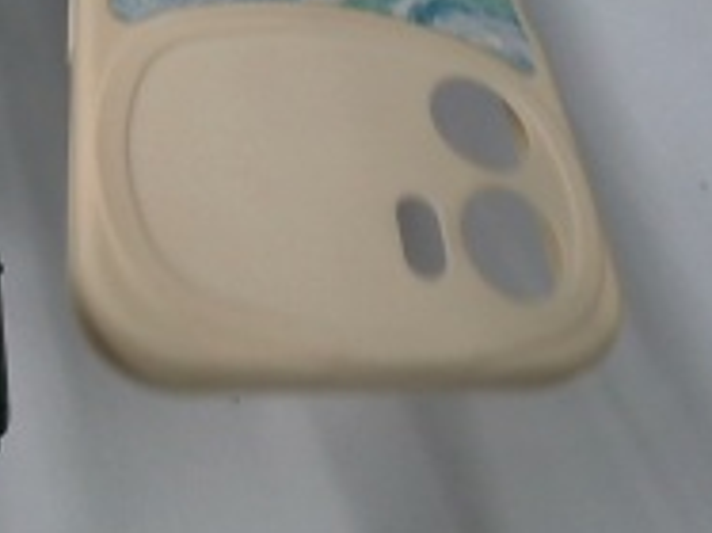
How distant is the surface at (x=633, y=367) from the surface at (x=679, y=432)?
~1.6 cm
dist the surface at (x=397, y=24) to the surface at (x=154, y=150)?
~4.7 cm
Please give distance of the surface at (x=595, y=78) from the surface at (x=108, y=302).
~16.8 cm
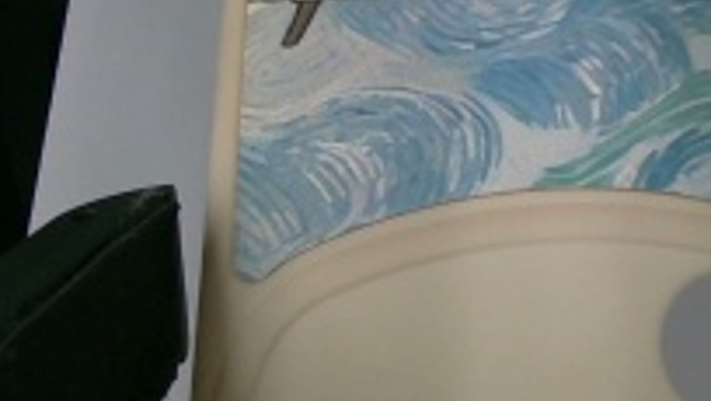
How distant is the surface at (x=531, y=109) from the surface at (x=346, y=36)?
~2.7 cm
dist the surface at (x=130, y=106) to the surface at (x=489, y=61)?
~16.4 cm
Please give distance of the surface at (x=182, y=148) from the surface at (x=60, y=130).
~3.9 cm
